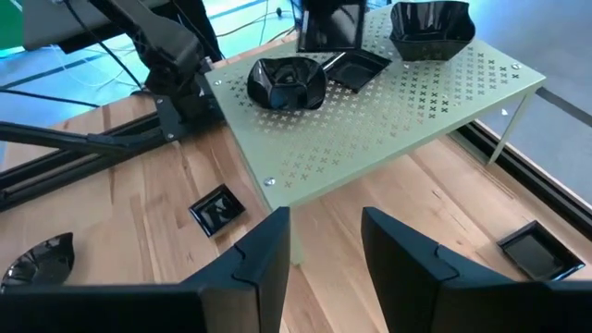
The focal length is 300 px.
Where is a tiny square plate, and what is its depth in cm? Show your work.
Pixel: (218, 207)
Endpoints: (198, 223), (234, 196)
Apparent size = √((234 - 198)² + (223 - 196)²) = 45 px
Physical size ≈ 6.2 cm
Distance = focal length · physical size / apparent size = 300 · 6.2 / 45 = 41.3 cm
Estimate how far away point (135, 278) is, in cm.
38.9
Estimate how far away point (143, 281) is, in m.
0.386
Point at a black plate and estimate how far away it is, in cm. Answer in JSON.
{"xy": [533, 249], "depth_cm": 34.8}
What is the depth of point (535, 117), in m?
1.571
